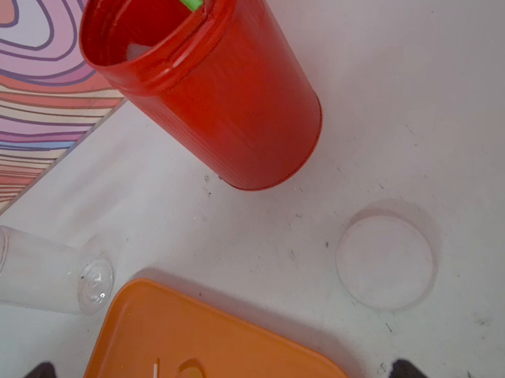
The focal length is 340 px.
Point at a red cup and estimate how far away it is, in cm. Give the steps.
Position in the image: (216, 81)
Edge pixels: (130, 100), (273, 17)
Apparent size = sqrt((273 - 130)^2 + (100 - 17)^2) = 165 px
True size: about 9.6 cm
Depth = focal length * true size / apparent size = 340 * 9.6 / 165 = 19.8 cm
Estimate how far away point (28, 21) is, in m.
0.387
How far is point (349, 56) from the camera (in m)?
0.291
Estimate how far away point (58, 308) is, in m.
0.315
